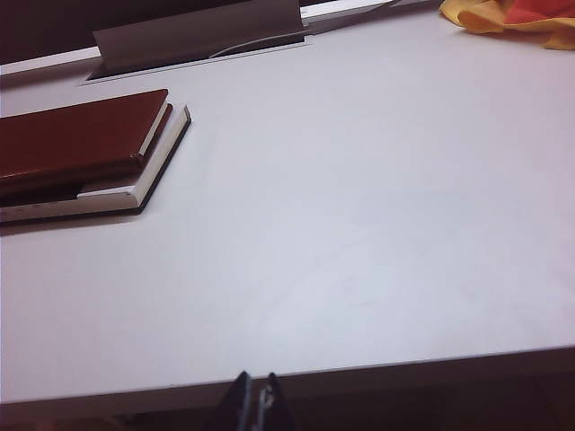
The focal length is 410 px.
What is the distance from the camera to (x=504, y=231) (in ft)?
0.899

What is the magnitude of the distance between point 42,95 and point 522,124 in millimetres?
692

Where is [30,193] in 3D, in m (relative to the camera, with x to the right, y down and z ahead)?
(-0.238, -0.019, 0.373)

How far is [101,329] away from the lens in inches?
10.60

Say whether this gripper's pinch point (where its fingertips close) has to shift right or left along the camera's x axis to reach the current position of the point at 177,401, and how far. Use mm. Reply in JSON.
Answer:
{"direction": "left", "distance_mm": 56}

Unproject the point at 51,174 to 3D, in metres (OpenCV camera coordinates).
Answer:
(-0.211, -0.035, 0.359)

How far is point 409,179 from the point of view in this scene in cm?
33.5

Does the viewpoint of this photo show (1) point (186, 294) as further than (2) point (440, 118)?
No

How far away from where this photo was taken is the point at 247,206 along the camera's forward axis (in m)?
0.344

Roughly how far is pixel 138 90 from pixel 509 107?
1.626 ft

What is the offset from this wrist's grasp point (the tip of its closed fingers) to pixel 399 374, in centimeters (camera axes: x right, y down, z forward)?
(6.6, 4.8, 12.2)

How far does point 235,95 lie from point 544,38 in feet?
1.295

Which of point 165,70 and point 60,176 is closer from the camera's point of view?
point 60,176

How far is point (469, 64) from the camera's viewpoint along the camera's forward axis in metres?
0.489

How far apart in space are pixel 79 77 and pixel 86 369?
0.619 metres

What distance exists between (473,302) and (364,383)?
7.9 cm

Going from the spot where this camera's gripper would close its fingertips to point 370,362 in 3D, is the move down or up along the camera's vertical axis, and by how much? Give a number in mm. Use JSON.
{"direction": "down", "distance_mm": 42}

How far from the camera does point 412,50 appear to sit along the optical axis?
551mm

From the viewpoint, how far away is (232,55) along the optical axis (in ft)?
2.191

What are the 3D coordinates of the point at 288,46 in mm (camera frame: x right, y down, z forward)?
(-6, -269, 655)

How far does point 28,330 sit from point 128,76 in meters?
0.504

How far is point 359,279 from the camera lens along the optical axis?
0.264 metres

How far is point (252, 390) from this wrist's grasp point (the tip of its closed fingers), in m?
0.139

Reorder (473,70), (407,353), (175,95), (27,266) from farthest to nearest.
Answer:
1. (175,95)
2. (473,70)
3. (27,266)
4. (407,353)

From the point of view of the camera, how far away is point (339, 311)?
24.7 centimetres

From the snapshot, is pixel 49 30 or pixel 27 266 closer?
pixel 27 266

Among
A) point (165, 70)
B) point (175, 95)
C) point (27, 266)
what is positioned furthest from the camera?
point (165, 70)
